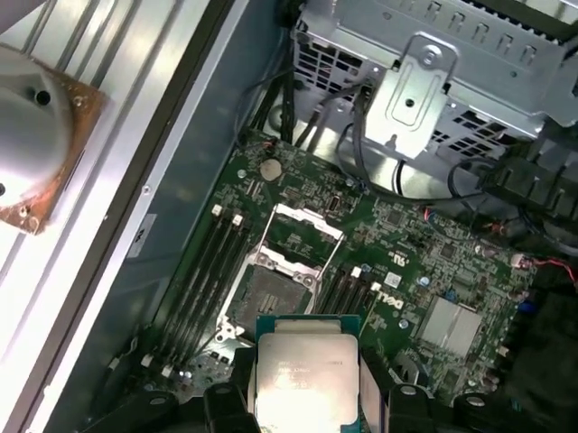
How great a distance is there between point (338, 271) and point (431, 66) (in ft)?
0.60

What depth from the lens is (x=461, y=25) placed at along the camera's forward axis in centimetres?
25.5

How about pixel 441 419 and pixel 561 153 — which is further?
pixel 561 153

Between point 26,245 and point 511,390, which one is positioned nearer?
point 511,390

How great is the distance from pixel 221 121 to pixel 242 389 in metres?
0.19

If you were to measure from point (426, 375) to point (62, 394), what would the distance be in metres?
0.24

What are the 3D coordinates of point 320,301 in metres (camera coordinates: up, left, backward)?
(-0.075, -0.030, -0.329)

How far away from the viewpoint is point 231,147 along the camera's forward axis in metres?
0.33

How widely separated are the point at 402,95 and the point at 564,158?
0.416 feet

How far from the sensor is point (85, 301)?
182 mm

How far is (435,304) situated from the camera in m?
0.32

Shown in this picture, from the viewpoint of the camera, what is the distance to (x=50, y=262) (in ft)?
1.16

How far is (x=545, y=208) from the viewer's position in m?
0.26

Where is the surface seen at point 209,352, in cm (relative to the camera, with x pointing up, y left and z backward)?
(-12.2, 7.1, -32.9)

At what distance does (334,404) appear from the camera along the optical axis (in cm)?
14.9

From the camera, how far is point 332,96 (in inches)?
13.30

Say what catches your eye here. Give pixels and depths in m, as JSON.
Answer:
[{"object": "cpu", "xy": [308, 370], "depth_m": 0.149}, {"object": "black-framed socket", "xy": [271, 292], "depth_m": 0.329}]
